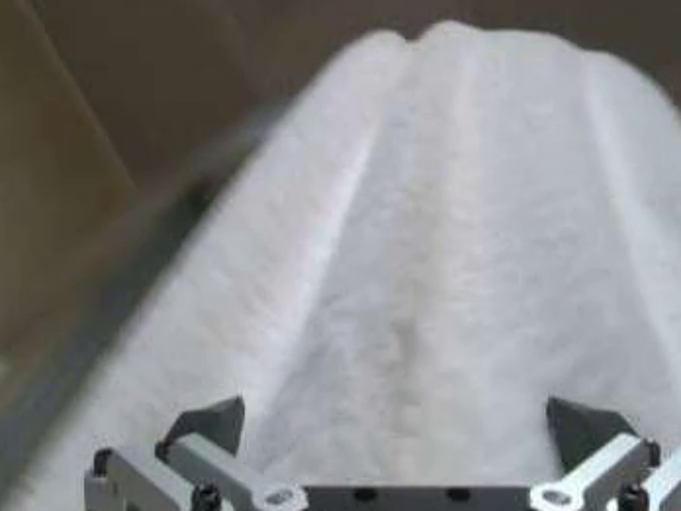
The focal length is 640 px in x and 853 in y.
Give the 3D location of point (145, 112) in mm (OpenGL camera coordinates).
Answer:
(-313, 173, -1029)

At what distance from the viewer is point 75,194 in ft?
3.257

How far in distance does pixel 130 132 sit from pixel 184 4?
20.1 cm

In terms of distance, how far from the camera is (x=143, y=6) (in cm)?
96.5

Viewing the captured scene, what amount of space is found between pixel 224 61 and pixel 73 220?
0.290 metres

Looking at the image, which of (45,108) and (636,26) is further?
(45,108)

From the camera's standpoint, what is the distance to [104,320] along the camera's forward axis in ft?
1.470

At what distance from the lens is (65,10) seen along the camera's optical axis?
1.004 m

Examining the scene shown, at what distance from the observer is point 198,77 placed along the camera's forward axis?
38.71 inches

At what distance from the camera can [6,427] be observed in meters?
0.373

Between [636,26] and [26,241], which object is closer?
[636,26]

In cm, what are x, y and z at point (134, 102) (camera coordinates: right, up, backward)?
(-33.2, 18.5, -103.0)

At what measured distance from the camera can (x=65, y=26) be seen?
1.015 m

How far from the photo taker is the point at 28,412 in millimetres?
382

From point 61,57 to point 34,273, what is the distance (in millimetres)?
299

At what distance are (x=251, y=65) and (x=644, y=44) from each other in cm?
54.6

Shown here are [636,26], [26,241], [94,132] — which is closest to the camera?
[636,26]
